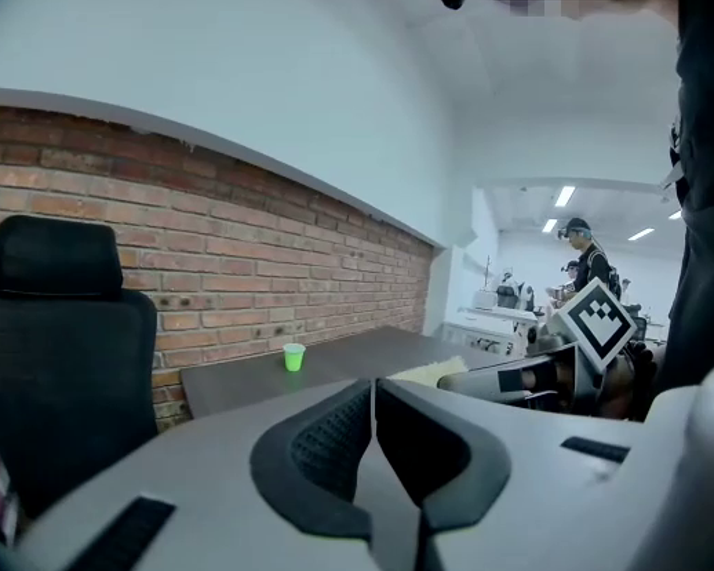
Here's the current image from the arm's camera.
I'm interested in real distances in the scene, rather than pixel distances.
The distance from the point at (316, 98) to the point at (470, 196) is 187.6 cm.
From the viewpoint of this photo, the point at (382, 288) is 146.7 cm away.
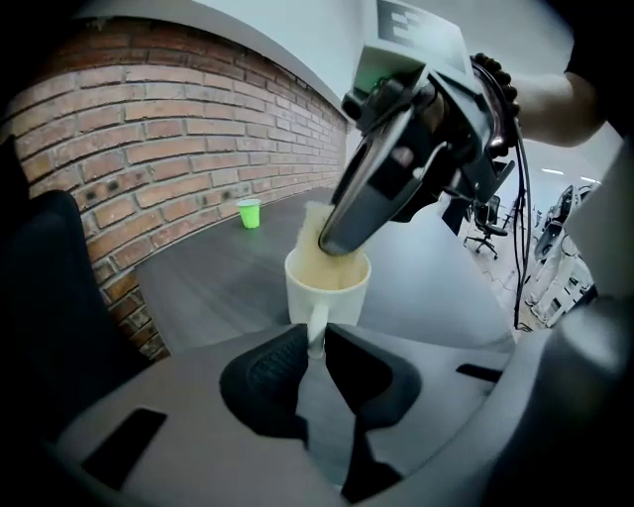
The distance from the point at (226, 250) to the point at (314, 390) is 36.3 cm.
From the viewpoint of this photo, the point at (440, 298) is 22.2 cm away.
